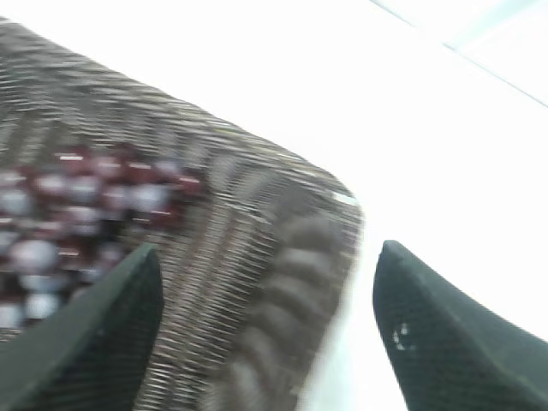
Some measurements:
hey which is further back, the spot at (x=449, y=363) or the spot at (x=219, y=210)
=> the spot at (x=219, y=210)
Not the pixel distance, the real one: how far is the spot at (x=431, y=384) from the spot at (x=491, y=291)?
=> 8.8 inches
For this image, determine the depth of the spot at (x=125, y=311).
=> 3.7 inches
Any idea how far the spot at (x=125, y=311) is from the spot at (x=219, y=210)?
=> 7.2 inches
